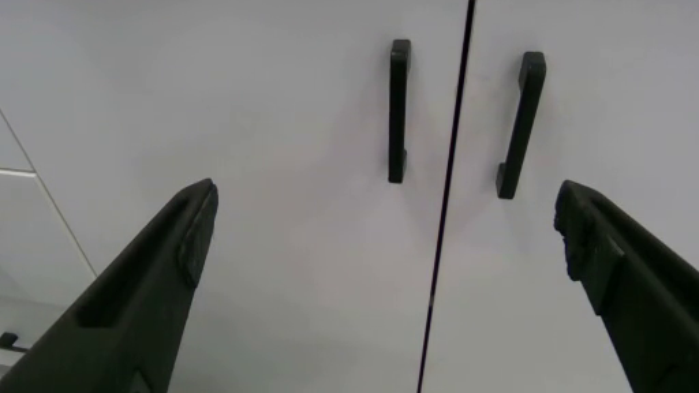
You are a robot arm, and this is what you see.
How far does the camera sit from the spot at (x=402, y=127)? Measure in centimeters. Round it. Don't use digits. Thirty-one centimetres.
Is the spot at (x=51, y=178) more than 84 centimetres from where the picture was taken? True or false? False.
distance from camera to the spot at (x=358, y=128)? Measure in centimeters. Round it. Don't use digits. Thirty-five centimetres.
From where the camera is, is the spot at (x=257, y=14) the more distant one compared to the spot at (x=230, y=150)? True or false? False.
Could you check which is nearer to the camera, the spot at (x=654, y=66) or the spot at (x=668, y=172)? The spot at (x=654, y=66).
